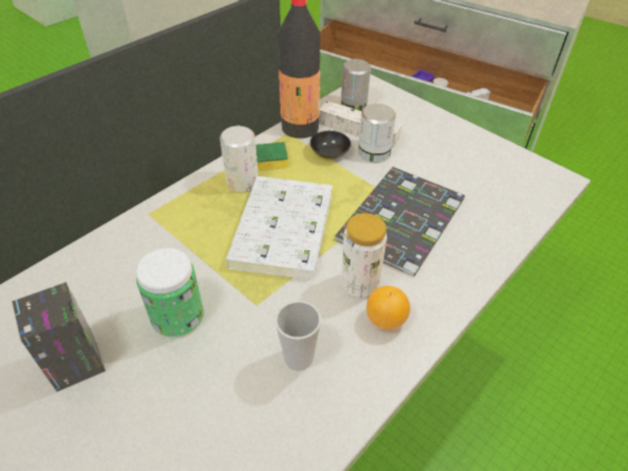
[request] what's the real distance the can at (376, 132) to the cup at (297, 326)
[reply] 48.7 centimetres.
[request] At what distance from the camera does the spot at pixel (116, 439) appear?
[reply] 77.3 centimetres.
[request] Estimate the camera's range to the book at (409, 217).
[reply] 106.4 centimetres.
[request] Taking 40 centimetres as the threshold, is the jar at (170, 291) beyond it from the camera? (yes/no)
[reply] Yes.
